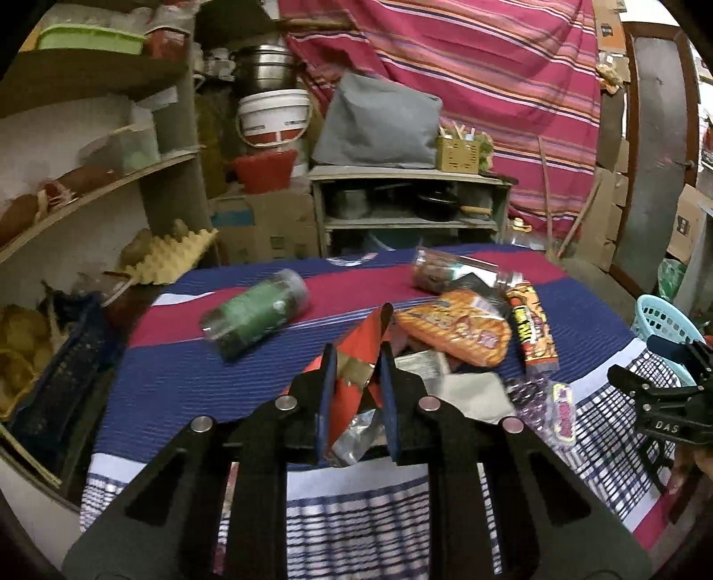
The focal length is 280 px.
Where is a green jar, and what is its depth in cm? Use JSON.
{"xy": [254, 314], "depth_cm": 28.3}
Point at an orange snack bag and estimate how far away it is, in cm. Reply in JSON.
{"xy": [455, 331], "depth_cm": 24.9}
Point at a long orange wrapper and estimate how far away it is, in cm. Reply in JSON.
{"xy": [533, 331], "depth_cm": 24.0}
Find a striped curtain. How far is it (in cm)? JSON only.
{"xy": [490, 89], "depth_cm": 99.8}
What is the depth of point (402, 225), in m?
1.035
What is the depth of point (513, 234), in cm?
120.1
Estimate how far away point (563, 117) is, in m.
1.051
